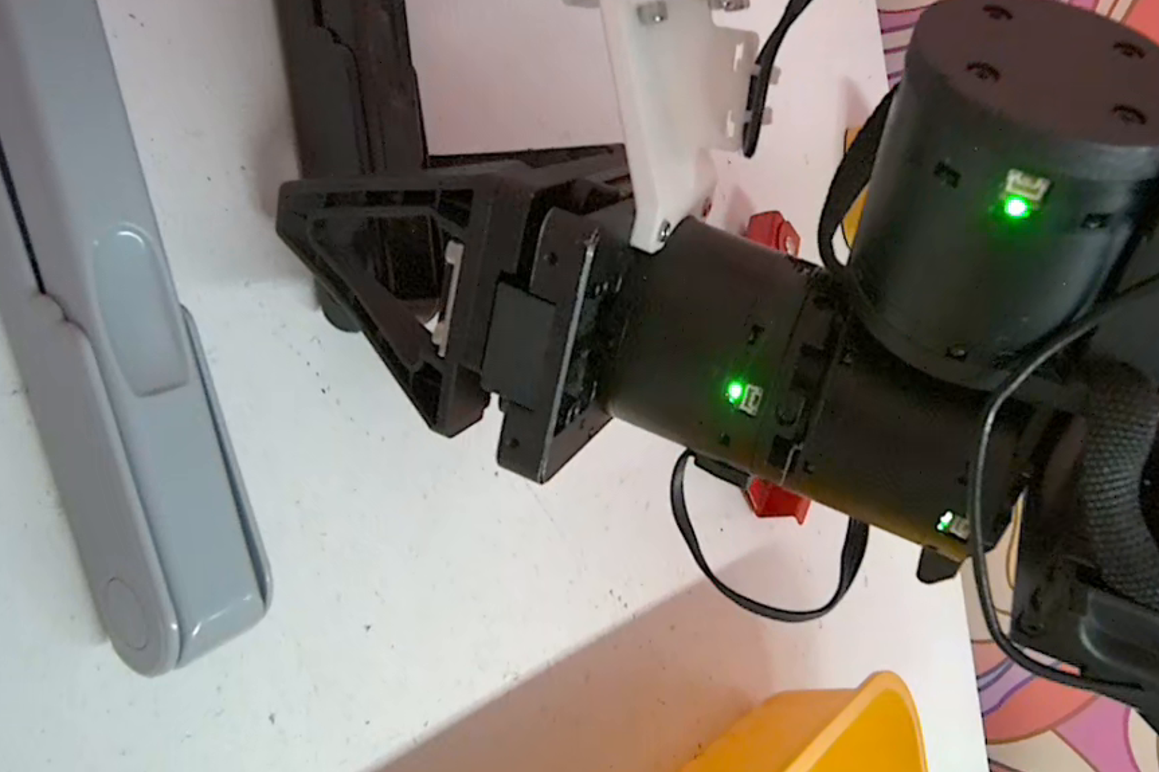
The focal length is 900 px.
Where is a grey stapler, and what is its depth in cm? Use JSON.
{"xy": [28, 100], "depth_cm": 18.5}
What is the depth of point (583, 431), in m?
0.243
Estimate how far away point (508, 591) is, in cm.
32.1
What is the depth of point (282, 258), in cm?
26.2
